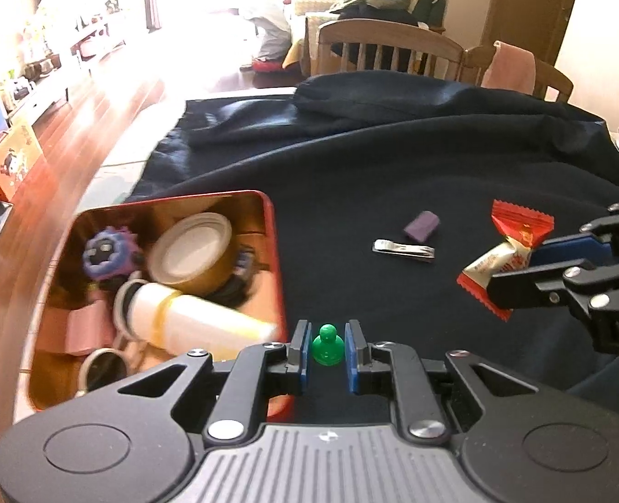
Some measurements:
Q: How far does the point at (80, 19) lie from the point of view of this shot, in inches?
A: 92.4 inches
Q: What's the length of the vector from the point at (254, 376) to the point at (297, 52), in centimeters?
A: 211.1 centimeters
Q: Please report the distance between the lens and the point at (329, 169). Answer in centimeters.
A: 36.2 centimeters
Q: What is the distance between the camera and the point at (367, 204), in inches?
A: 14.1 inches
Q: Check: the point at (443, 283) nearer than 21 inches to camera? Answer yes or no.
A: yes
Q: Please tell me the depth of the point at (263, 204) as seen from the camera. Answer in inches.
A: 11.1 inches
